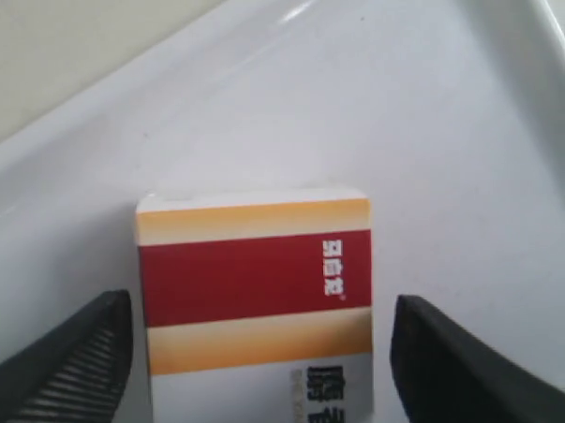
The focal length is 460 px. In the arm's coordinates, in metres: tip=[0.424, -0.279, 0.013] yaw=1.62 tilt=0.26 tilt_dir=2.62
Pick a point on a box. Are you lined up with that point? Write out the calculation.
Box: at (258, 276)
Where the gripper would land: (269, 326)
Error right in the image ≈ -0.003 m
Error up in the image ≈ 0.014 m
Image right, in the arm's axes = (cos(yaw), sin(yaw)) = (cos(1.62), sin(1.62)) = (-0.049, 0.999)
Image up, in the arm's axes = (-sin(yaw), cos(yaw)) = (-0.999, -0.049)
Move = error right × image right + error up × image up = -0.003 × (-0.049, 0.999) + 0.014 × (-0.999, -0.049) = (-0.014, -0.004) m
Target = tip + move = (0.424, -0.279) + (-0.014, -0.004) = (0.410, -0.283) m
Distance to move = √((-0.014)² + (-0.004)²) = 0.015 m
Lined up (within 0.02 m)? 0.015 < 0.02, so yes
